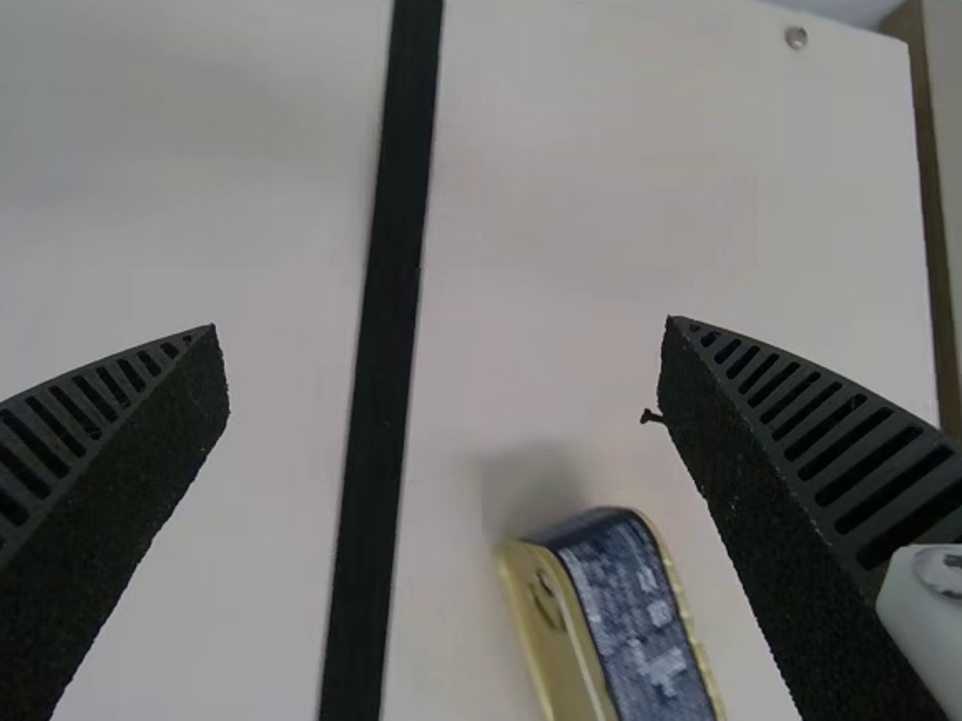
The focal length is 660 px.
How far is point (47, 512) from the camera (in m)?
0.073
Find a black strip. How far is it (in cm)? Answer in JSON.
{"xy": [351, 696], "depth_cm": 25.4}
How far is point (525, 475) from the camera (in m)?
0.289
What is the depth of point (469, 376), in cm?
29.0
